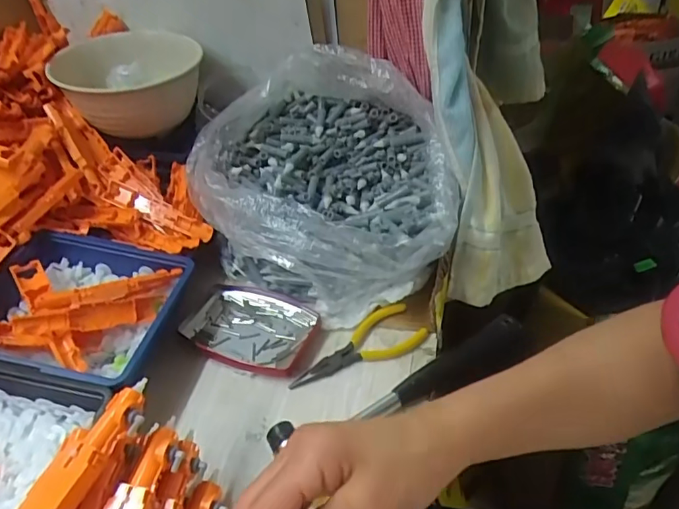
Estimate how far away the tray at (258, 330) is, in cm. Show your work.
Opposite edges: (193, 313), (298, 357)
Real size ≈ 10.7 cm
Size in pixels = sqrt((298 - 193)^2 + (357 - 313)^2) = 114 px
Focal length ≈ 510 px
Depth = focal length * real size / size in pixels = 510 * 10.7 / 114 = 47.9 cm
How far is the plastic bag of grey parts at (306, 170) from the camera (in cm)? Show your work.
Opposite edges: (227, 273), (432, 107)
Real size ≈ 27.8 cm
Size in pixels = sqrt((432 - 227)^2 + (273 - 107)^2) = 264 px
Depth = focal length * real size / size in pixels = 510 * 27.8 / 264 = 53.7 cm
